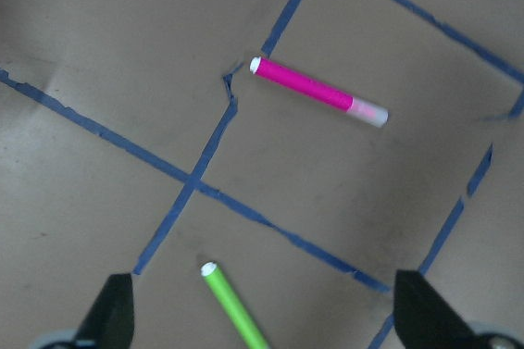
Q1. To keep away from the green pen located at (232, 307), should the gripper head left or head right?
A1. Right.

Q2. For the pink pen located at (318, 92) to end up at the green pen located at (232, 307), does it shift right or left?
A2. Left.

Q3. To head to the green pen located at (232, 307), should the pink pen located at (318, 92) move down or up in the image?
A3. Down.

